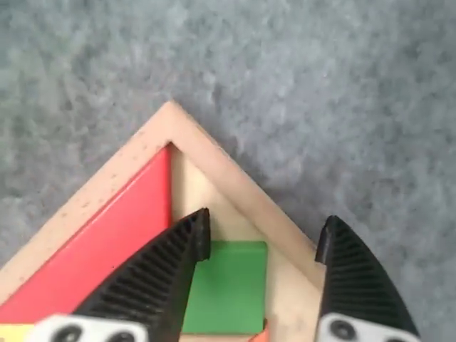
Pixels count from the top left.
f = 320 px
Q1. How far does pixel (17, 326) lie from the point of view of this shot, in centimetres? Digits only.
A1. 12.4

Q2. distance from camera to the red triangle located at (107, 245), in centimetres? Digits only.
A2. 11.6

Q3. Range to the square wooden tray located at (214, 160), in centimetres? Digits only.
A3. 11.3

